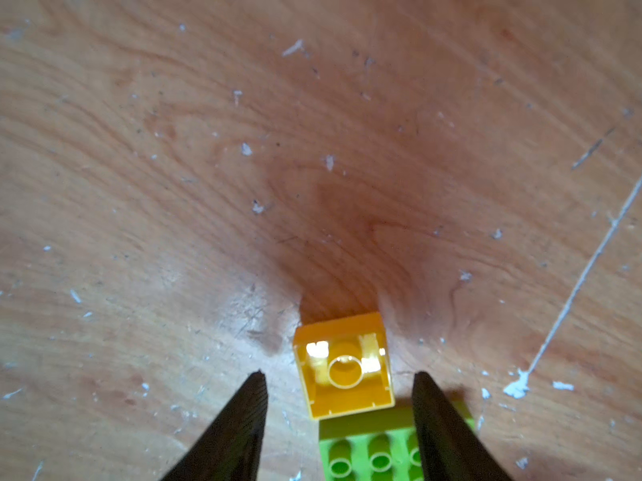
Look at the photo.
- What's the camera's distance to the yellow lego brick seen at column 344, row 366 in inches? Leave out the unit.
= 3.9
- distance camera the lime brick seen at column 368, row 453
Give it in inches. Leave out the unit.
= 4.4
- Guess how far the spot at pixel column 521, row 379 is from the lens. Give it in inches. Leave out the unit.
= 4.4
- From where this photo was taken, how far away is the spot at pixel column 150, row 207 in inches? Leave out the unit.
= 3.8
